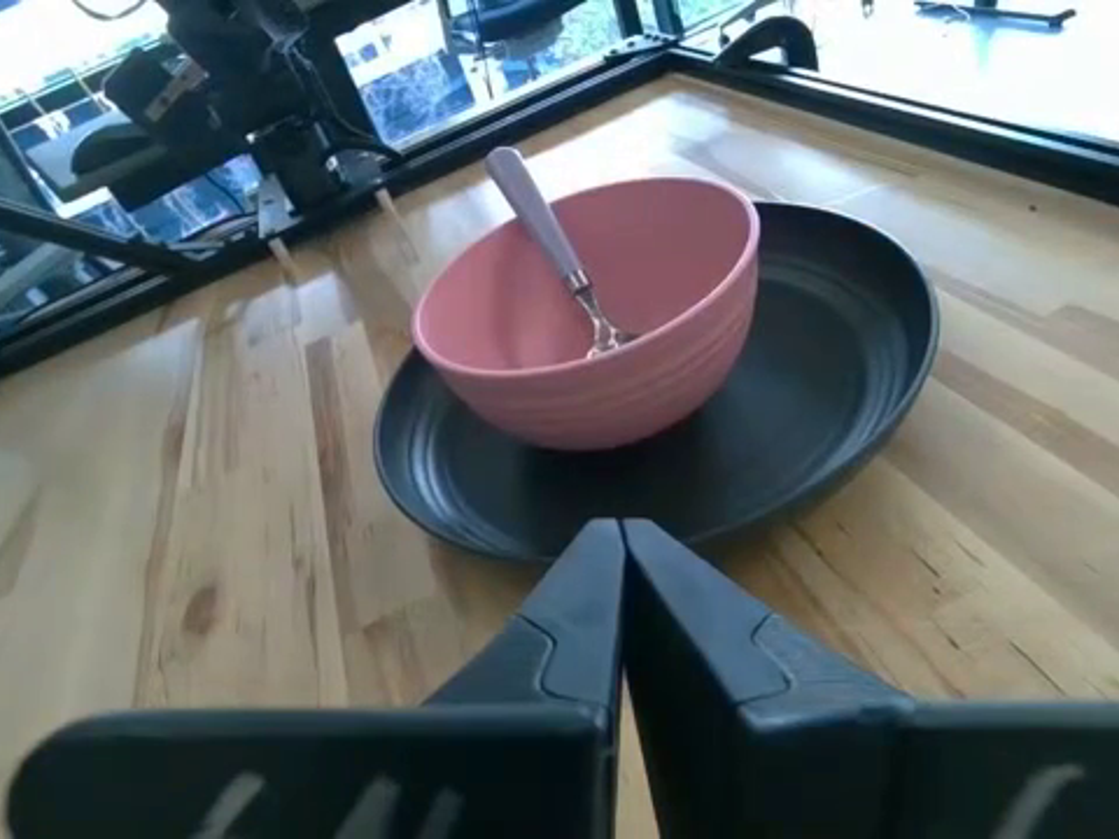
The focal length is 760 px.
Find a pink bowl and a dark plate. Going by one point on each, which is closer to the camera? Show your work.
Pink bowl: at (663, 231), depth ≈ 35.7 cm
Dark plate: at (803, 416), depth ≈ 31.4 cm
Compare the depths: 31.4 < 35.7
Closer: dark plate
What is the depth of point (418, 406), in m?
0.38
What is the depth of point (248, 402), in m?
0.50
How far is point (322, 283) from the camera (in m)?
0.62
